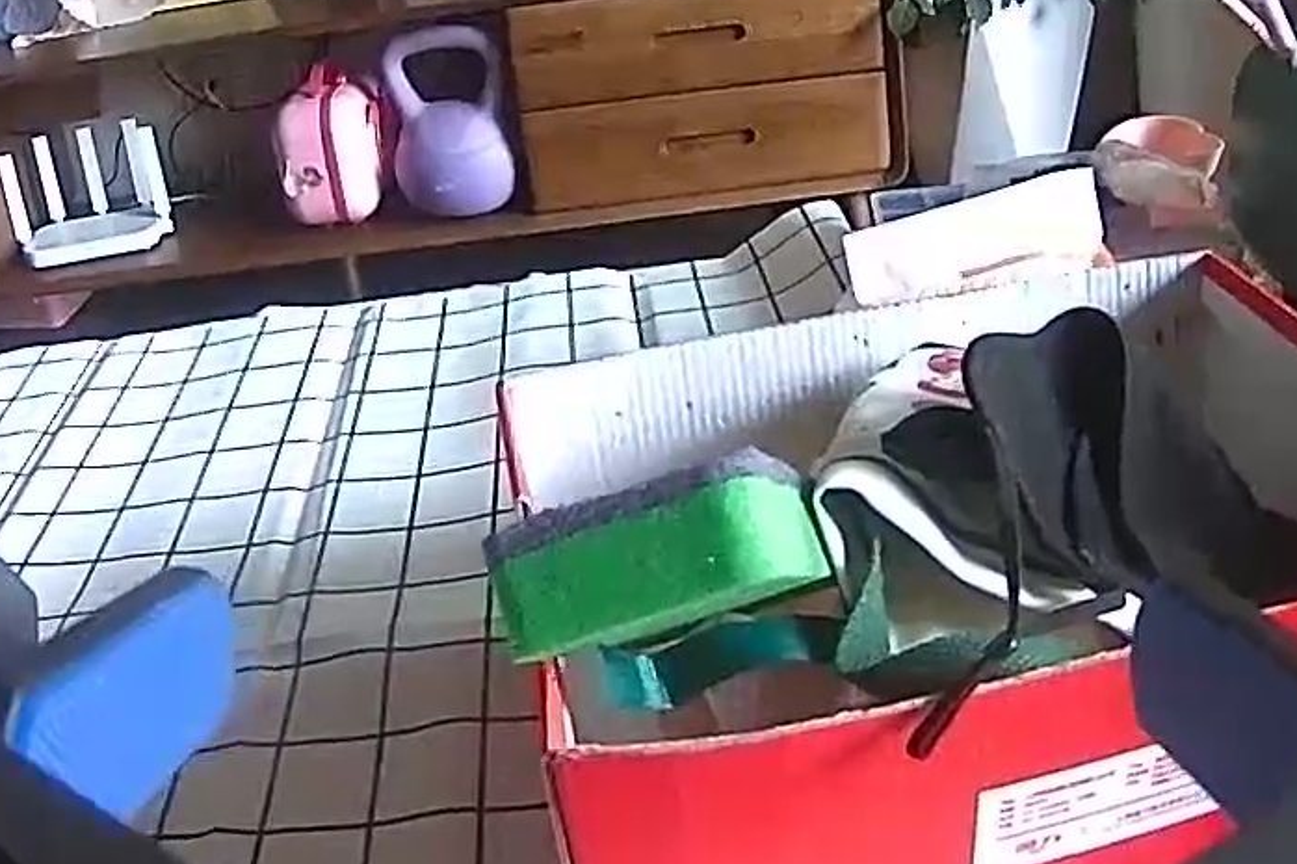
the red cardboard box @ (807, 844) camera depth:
296 mm
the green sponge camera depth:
287 mm
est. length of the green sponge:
71 mm
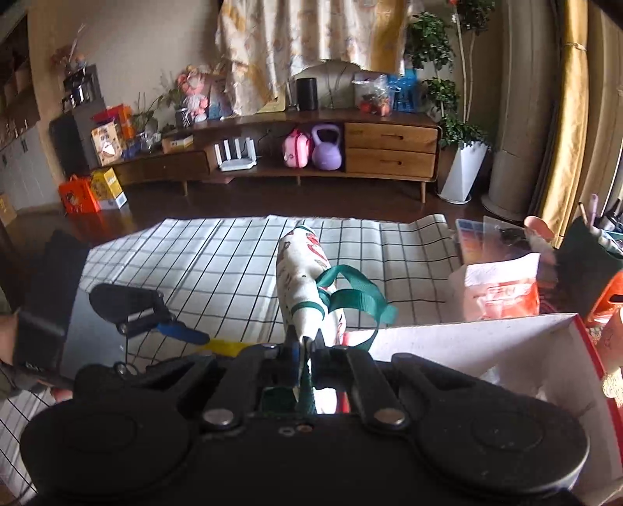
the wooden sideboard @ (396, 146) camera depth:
1348 mm
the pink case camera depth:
1477 mm
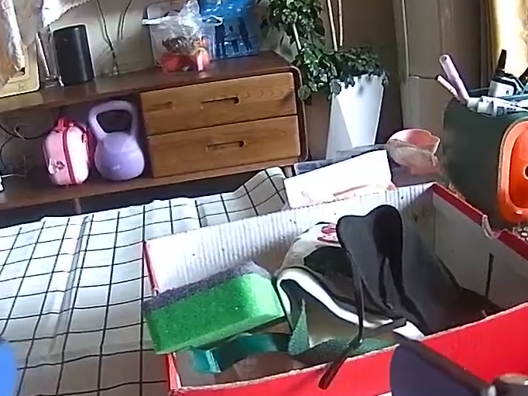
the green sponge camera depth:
293 mm
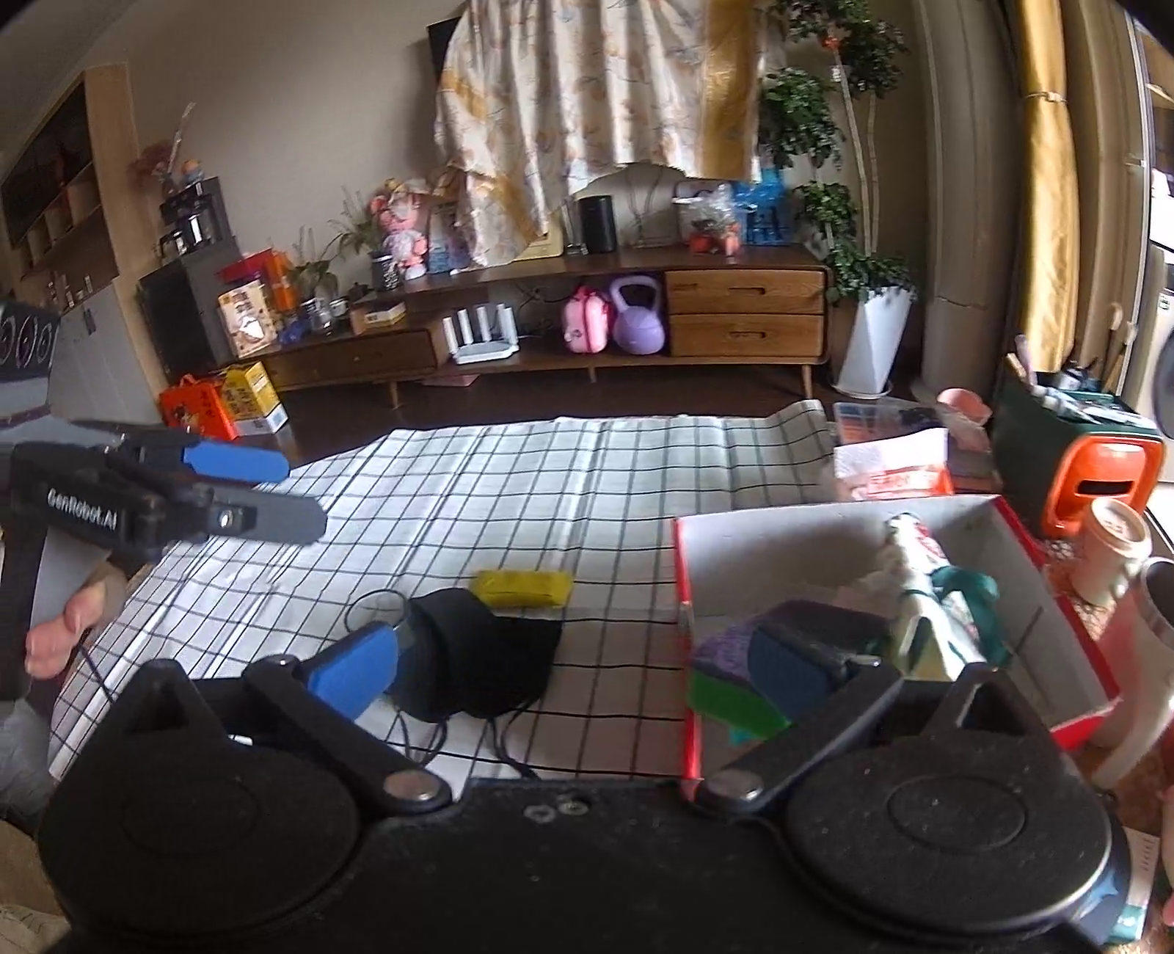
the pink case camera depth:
1667 mm
